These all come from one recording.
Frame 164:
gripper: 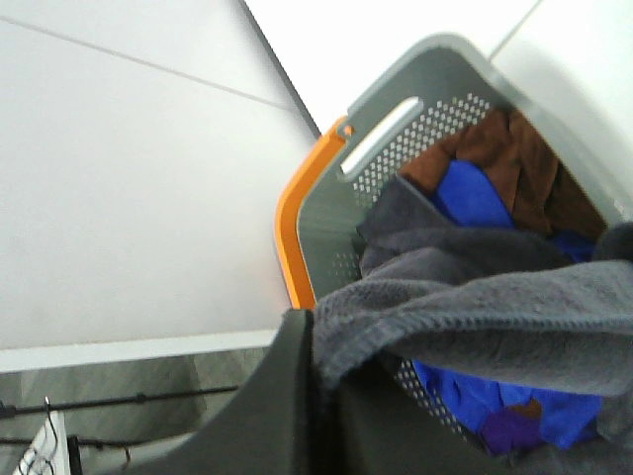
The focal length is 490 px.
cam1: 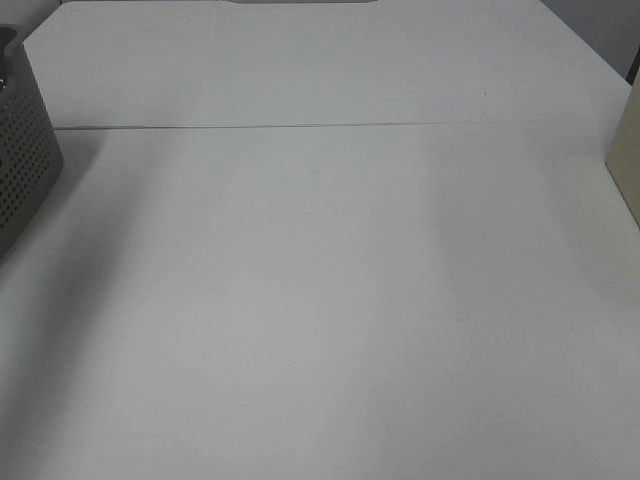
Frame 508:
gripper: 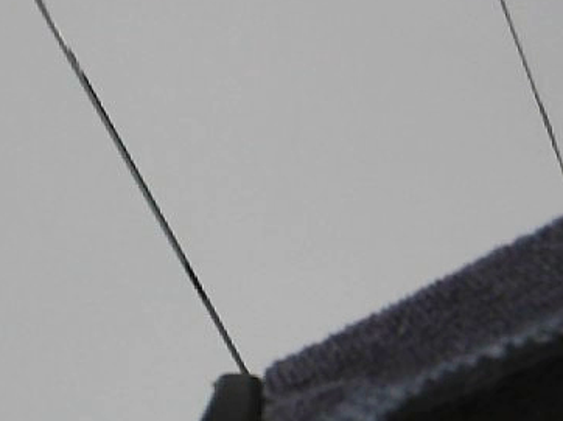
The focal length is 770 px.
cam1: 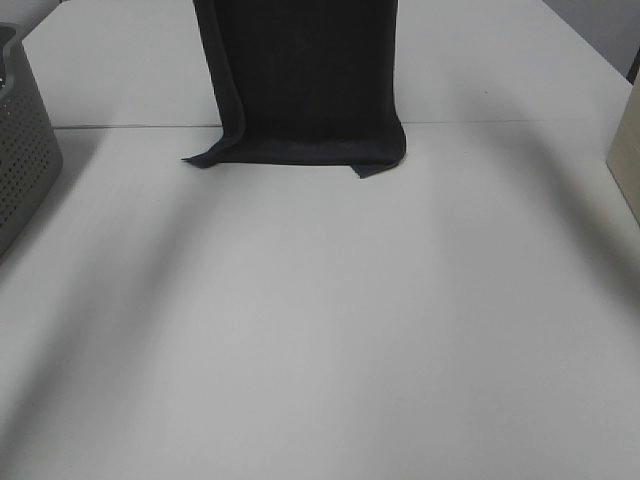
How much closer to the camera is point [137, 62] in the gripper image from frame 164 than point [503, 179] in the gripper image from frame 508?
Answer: 7.4 inches
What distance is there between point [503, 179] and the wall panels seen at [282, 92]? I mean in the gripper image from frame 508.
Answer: 10.7 inches
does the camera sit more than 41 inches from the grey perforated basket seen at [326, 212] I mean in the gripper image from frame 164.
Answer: No
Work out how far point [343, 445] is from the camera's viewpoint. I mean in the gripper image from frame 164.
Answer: 2.8 inches
